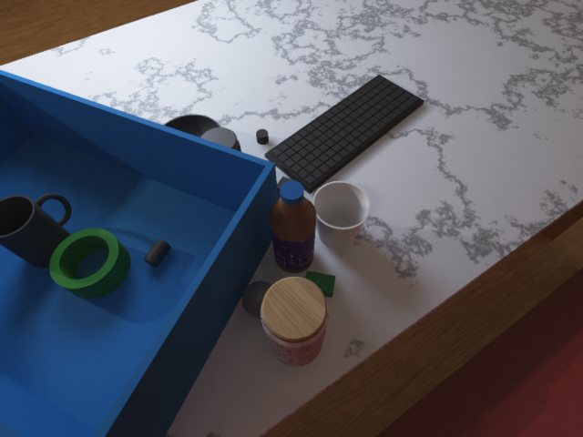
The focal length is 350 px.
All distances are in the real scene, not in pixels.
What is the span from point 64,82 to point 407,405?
56.99 inches

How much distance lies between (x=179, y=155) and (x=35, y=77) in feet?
1.972

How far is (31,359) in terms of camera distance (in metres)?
0.524

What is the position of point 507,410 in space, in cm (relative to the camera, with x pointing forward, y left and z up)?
(51.1, -31.2, -27.6)

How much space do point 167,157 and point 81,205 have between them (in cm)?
21.3

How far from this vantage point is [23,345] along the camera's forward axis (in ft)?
1.756

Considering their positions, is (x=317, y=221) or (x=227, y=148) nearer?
(x=227, y=148)

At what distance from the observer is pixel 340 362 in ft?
1.691

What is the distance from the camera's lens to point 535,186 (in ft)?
2.211

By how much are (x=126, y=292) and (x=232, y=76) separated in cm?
56.6

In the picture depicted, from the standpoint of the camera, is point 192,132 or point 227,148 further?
point 192,132

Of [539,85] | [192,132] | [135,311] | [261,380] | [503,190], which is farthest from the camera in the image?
[539,85]

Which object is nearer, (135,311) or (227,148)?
(227,148)

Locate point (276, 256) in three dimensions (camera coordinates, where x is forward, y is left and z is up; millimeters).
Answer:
(568, 24, -61)

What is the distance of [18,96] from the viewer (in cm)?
65.4

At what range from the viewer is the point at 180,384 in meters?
0.458

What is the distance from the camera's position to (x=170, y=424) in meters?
0.476

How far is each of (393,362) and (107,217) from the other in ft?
3.730

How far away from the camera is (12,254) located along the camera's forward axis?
617mm

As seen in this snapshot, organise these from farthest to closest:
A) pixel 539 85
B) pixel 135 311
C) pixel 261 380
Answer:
pixel 539 85 > pixel 135 311 > pixel 261 380

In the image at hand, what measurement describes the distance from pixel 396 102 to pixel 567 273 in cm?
129.0

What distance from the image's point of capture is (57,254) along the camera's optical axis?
561 millimetres

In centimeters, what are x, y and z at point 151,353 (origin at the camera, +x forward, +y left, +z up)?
(36.5, 14.4, -13.9)
